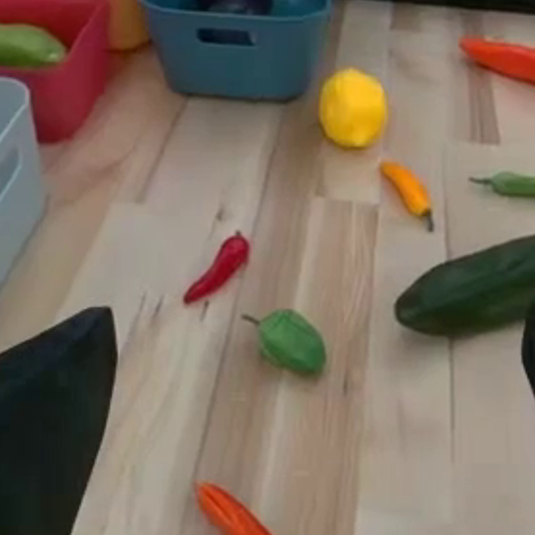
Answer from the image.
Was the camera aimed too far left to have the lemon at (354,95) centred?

yes

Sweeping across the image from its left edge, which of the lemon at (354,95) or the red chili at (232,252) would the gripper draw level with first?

the red chili

